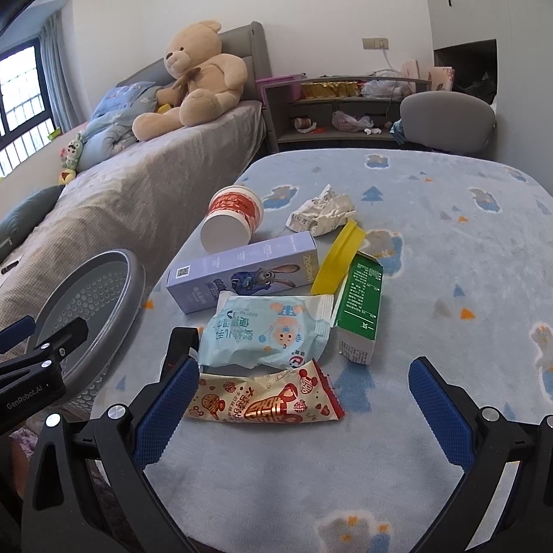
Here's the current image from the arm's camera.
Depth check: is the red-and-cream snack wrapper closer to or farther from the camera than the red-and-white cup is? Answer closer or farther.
Closer
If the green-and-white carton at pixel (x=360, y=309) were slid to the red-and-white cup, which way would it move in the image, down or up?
Up
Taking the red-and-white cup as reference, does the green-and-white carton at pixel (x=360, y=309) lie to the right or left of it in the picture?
Right
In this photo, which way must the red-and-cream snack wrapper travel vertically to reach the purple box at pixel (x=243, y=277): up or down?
Up
